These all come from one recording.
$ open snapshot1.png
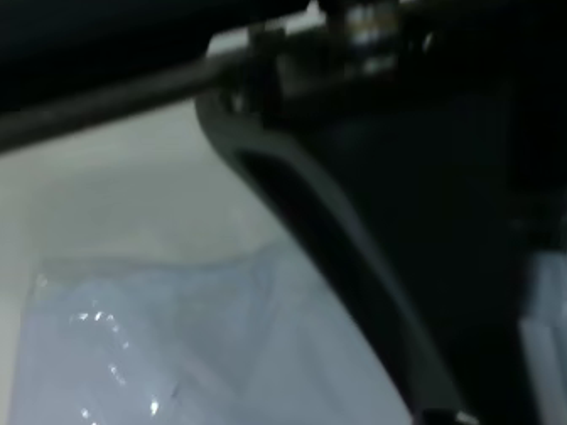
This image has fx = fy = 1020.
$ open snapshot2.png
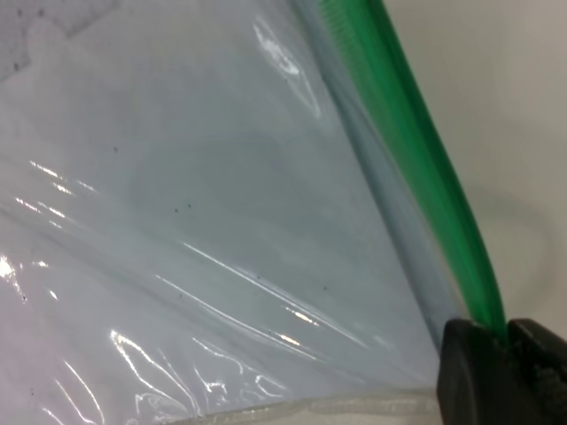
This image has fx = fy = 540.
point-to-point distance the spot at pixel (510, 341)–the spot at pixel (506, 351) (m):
0.006
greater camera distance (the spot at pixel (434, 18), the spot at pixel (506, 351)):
spot at pixel (434, 18)
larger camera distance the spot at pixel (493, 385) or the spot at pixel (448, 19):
spot at pixel (448, 19)
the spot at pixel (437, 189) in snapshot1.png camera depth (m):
0.116
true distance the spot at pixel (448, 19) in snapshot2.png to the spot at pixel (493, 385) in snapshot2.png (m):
0.140
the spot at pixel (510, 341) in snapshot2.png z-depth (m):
0.114
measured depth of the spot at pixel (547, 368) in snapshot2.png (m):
0.103
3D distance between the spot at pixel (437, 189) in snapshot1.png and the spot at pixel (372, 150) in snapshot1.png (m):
0.009
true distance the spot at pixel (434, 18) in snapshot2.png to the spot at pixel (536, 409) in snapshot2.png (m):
0.147
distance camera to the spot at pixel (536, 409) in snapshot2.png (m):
0.091
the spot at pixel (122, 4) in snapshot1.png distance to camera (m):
0.102
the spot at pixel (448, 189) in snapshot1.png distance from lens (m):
0.116
